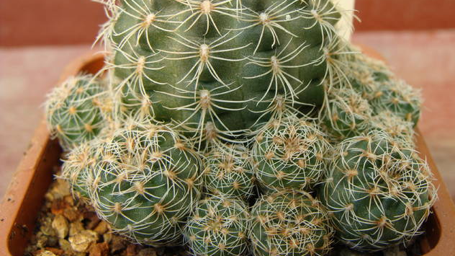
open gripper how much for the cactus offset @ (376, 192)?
1.9 cm

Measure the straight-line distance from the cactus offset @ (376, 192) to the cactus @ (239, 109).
2.9 cm

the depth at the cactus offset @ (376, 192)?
13.7 cm

